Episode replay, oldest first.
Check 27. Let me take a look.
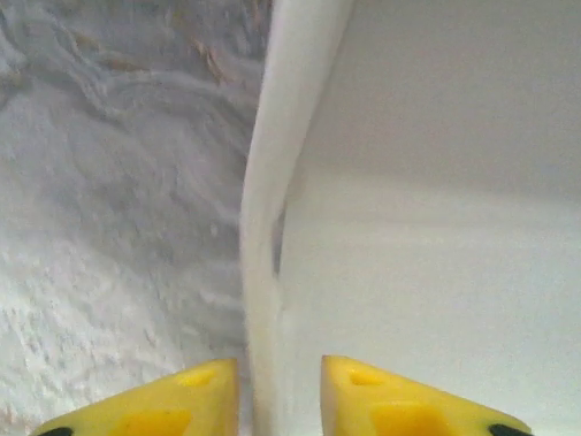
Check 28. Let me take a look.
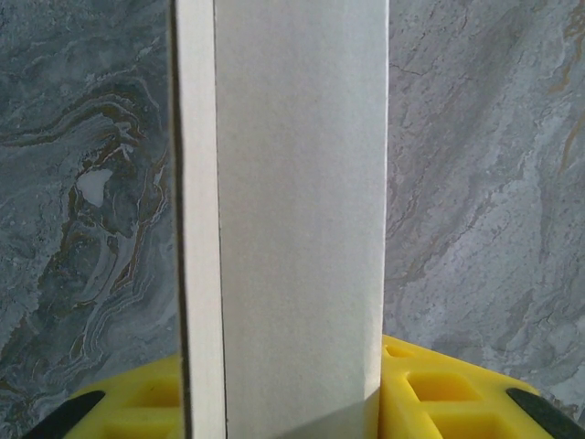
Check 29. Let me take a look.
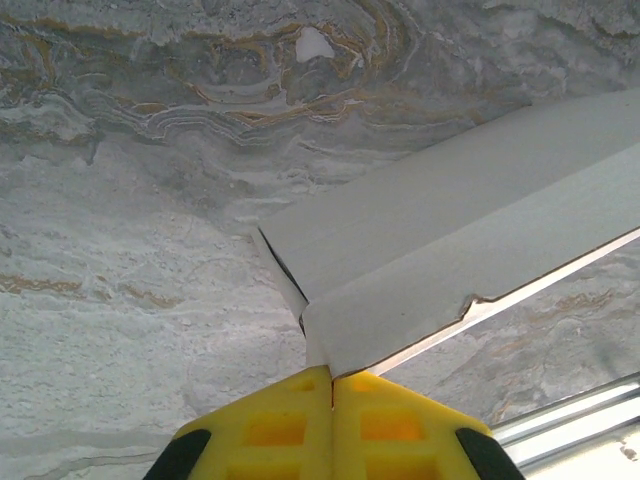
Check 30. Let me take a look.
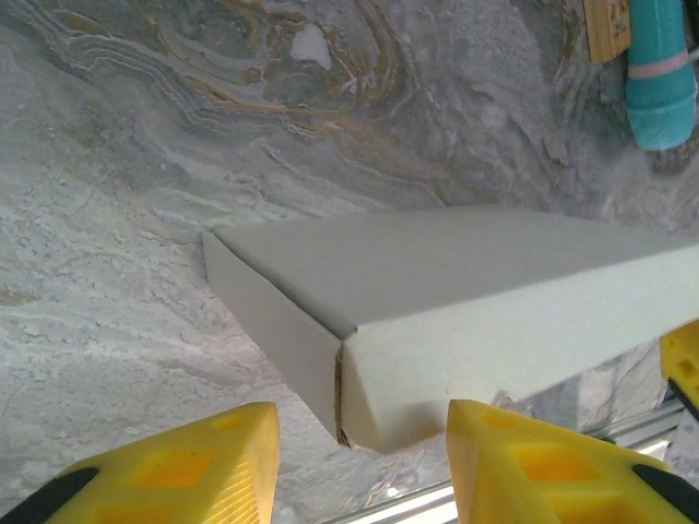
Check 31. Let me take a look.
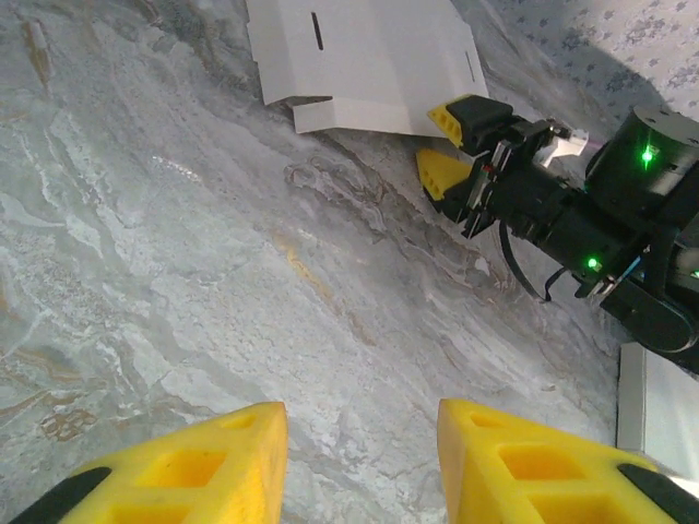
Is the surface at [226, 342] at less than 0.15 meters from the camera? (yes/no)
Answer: no
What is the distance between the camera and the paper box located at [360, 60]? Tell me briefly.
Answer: Depth: 0.393 meters.
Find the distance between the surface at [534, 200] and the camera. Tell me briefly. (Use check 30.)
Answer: Roughly 0.321 meters from the viewpoint.
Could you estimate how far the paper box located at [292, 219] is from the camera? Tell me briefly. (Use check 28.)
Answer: 0.058 meters, roughly.
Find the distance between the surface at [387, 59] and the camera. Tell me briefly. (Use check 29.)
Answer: Approximately 0.228 meters.
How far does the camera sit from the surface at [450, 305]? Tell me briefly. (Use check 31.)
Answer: Maybe 0.409 meters.
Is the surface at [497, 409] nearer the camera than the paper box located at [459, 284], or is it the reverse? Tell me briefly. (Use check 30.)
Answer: the surface at [497, 409]
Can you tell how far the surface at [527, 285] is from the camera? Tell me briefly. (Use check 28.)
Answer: 0.186 meters or so.
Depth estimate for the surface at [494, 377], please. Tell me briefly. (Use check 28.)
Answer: Around 0.066 meters.
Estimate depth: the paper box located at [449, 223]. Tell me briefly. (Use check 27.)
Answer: Its depth is about 0.141 meters.
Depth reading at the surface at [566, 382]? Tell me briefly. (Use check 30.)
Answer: The surface at [566, 382] sits about 0.423 meters away.
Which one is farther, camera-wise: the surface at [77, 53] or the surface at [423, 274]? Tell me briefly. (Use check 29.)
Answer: That's the surface at [77, 53].
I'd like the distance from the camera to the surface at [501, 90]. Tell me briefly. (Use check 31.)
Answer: It's 0.561 meters away.
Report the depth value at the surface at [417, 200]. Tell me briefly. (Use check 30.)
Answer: Maybe 0.262 meters.
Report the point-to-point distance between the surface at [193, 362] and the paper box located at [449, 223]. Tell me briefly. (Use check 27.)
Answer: Close to 0.088 meters.
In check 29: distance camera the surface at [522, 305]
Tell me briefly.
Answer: Looks like 0.290 meters.
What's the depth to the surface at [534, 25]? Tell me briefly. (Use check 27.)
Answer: Somewhere near 0.148 meters.
